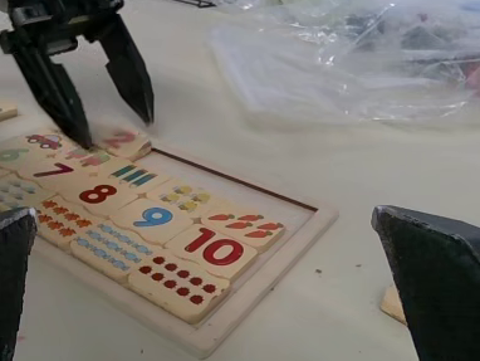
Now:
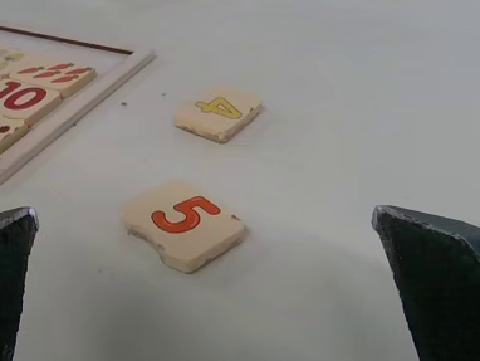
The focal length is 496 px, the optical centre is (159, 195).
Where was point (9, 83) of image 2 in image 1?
[203, 230]
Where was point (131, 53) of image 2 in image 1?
[316, 210]
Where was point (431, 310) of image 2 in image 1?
on the gripper
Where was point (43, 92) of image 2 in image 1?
[239, 247]
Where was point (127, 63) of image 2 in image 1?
[315, 222]
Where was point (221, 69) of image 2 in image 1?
hidden
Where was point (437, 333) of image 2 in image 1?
on the gripper
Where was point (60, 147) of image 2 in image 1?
[266, 318]
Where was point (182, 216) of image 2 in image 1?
out of view
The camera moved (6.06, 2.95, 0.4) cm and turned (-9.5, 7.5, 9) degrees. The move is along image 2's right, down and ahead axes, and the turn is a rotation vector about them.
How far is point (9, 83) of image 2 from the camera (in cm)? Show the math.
Match in image 1: (203, 230)
Lens distortion: small
With the camera's turn undone = (203, 230) rotated by (9.5, -7.5, -9) degrees = (137, 146)
Disparity in x = 137 - 9 = 128 px
Pixels from centre = 137 - 159 = -22 px
Depth = (focal length * move right - pixels from centre * move ahead) / disparity = (496 * 6.06 - (-22) * 0.4) / 128 = (3005.76 - (-8.8)) / 128 = 3014.56 / 128 = 23.6 cm
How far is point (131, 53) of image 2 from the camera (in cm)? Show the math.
Match in image 1: (316, 210)
Lens distortion: small
With the camera's turn undone = (316, 210) rotated by (9.5, -7.5, -9) degrees = (243, 109)
Disparity in x = 243 - 131 = 112 px
Pixels from centre = 243 - 159 = 84 px
Depth = (focal length * move right - pixels from centre * move ahead) / disparity = (496 * 6.06 - 84 * 0.4) / 112 = (3005.76 - 33.6) / 112 = 2972.16 / 112 = 26.5 cm
